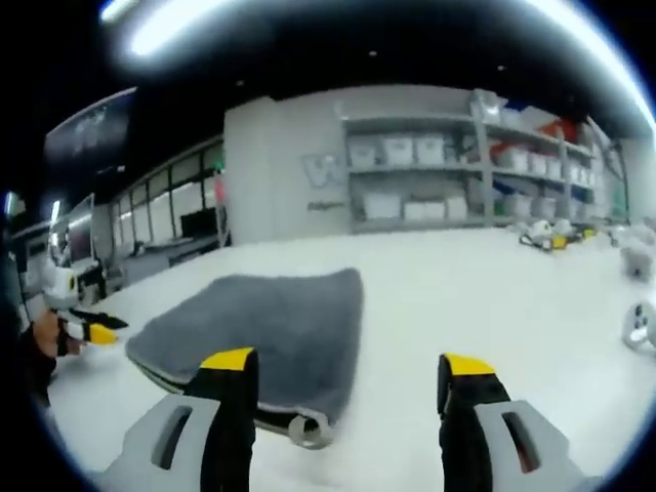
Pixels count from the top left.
<question>how far is the spot at (181, 316) from the spot at (322, 147) in real life
Measure in centimetres. Return JSON.</question>
<answer>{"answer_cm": 264}</answer>
<question>depth from camera for the spot at (174, 289)
Measure in centimetres. Return JSON.</question>
<answer>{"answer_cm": 49}</answer>
<question>Of the two, the spot at (361, 267) and the spot at (452, 159), which one is farther back? Return JSON.</question>
<answer>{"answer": "spot at (452, 159)"}</answer>
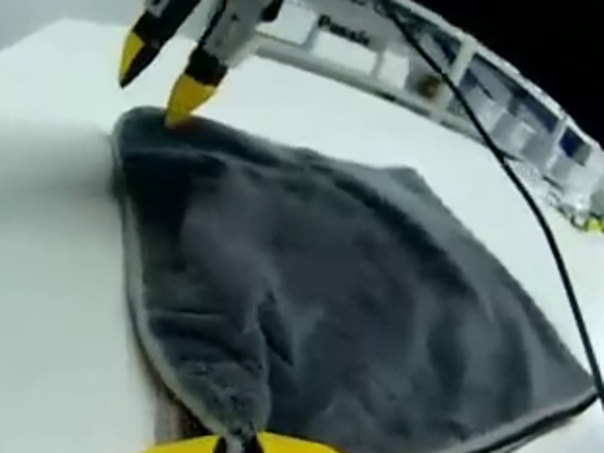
<question>how far is the spot at (464, 328) from the spot at (195, 164) in real life
Measure in centimetres. Return JSON.</question>
<answer>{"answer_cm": 21}</answer>
<question>depth from camera for the spot at (562, 286)
Measure in centimetres. Return JSON.</question>
<answer>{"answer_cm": 50}</answer>
<question>Of the two, the spot at (137, 132) and the spot at (201, 243), which one is farther back? Return JSON.</question>
<answer>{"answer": "spot at (137, 132)"}</answer>
